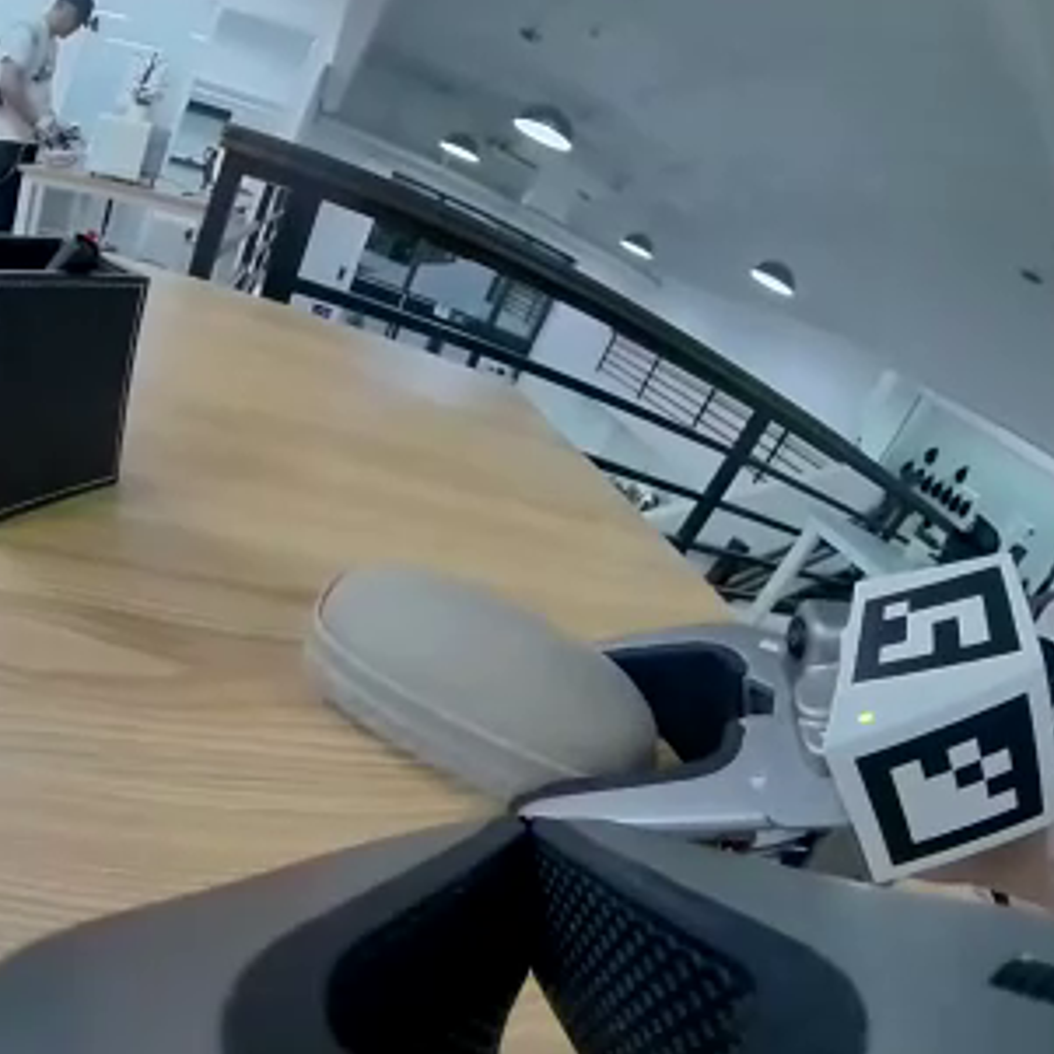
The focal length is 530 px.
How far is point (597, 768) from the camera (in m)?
0.199
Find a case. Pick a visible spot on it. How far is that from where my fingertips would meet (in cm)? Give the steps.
Where the fingertips would meet: pixel (578, 796), depth ≈ 11.0 cm
Case: pixel (474, 674), depth ≈ 20.4 cm
Ahead = object depth − fingertip depth = 20.4 − 11.0 = 9.4 cm
Right of the fingertips ≈ -3.5 cm
Down from the fingertips ≈ -0.6 cm
Total distance = √(ahead² + right² + down²) = √(9.4² + (-3.5)² + (-0.6)²) = 10.0 cm
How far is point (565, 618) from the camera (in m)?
0.369
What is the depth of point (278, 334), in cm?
65.6
